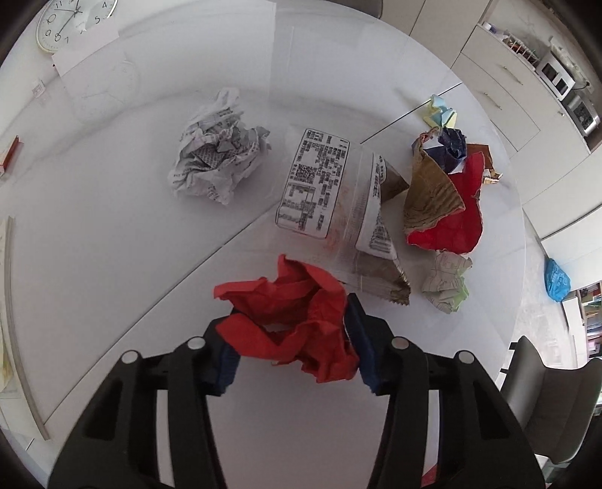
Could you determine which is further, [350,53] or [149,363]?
[350,53]

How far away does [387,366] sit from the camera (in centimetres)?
7.0

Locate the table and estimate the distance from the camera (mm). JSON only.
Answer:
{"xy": [113, 244], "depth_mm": 131}

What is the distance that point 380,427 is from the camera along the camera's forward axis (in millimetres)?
113

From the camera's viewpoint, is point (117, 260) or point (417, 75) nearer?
point (117, 260)

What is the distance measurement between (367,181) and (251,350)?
10.4 cm

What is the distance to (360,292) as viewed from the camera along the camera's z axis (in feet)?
0.46

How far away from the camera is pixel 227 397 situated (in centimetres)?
11.2

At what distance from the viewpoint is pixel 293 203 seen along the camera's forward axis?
0.12 metres

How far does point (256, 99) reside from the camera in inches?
7.43

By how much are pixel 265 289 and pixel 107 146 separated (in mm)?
214

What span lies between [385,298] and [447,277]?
0.156 ft

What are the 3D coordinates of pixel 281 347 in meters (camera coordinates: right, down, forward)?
(-0.006, 0.041, 0.089)

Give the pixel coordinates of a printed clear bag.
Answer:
(320, 188)

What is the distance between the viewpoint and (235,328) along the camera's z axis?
8.7cm

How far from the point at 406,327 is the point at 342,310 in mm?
70

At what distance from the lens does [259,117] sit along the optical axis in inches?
7.10

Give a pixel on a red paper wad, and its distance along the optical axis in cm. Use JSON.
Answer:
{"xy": [289, 319], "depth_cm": 10.8}

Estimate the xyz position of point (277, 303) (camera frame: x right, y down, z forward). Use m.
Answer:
(-0.008, 0.026, 0.102)

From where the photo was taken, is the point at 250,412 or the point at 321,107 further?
the point at 321,107
